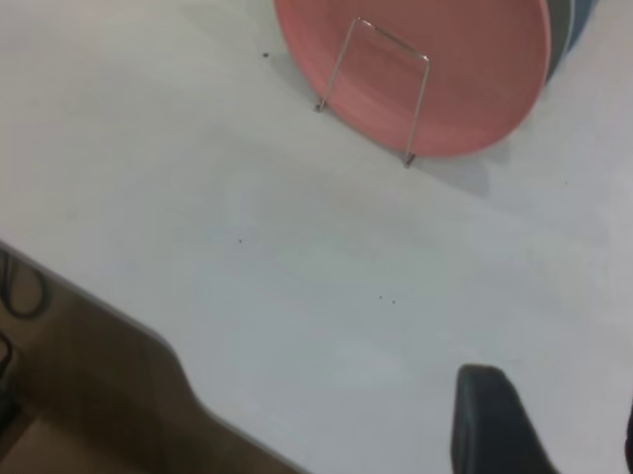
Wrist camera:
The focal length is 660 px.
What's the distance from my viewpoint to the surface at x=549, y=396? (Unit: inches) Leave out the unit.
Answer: 17.2
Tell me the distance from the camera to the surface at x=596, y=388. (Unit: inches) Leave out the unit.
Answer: 17.5
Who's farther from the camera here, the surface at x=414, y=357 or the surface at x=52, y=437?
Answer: surface at x=52, y=437
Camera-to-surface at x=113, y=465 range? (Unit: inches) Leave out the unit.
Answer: 46.5
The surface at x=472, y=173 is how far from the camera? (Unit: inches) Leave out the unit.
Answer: 20.2
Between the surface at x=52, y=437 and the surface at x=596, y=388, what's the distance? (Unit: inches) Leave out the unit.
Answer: 40.8
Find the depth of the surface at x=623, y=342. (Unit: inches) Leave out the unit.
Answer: 18.2
